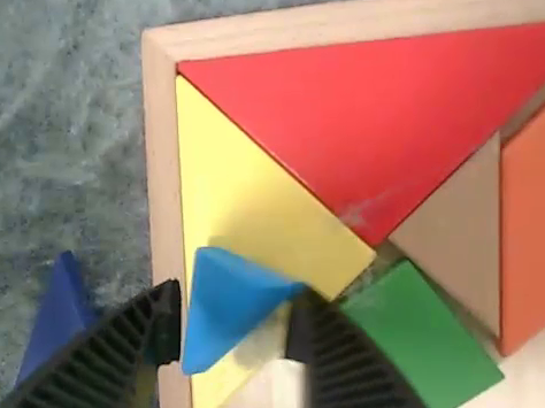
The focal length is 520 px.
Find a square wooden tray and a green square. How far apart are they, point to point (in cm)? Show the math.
Square wooden tray: at (155, 206), depth ≈ 15.7 cm
Green square: at (416, 339), depth ≈ 13.5 cm
Difference across the image ≈ 7.7 cm
Depth difference = 15.7 - 13.5 = 2.2 cm
Total distance = √(difference across the image² + depth difference²) = √(7.7² + 2.2²) = 8.0 cm
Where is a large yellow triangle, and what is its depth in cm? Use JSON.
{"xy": [244, 210], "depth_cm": 14.6}
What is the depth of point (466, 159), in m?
0.127
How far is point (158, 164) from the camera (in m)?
0.155
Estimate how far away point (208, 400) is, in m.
0.153
